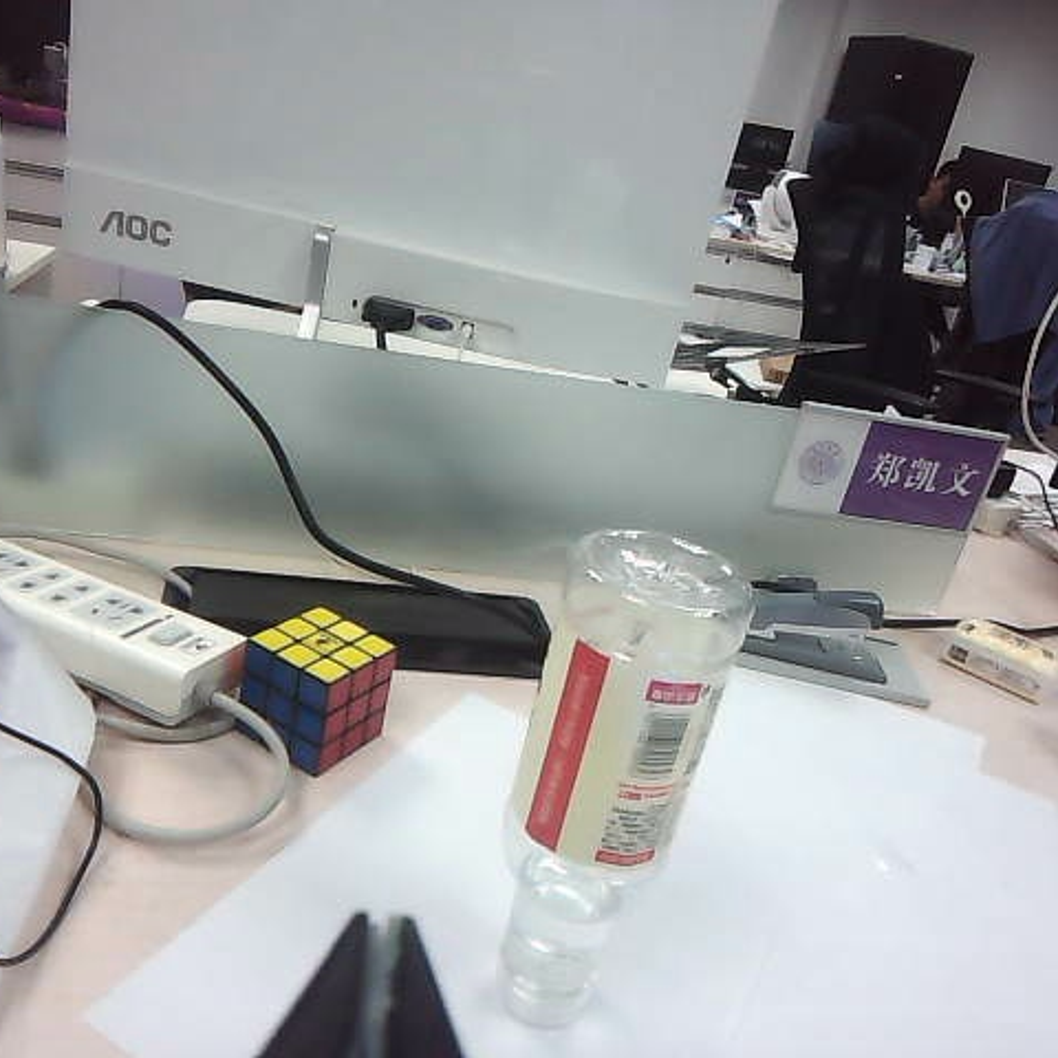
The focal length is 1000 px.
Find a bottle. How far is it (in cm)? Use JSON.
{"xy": [620, 739], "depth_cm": 33.8}
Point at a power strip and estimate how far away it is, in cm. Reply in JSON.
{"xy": [89, 629], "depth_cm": 53.0}
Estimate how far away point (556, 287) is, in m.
0.835
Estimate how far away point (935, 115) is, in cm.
562.9
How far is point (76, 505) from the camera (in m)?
0.704
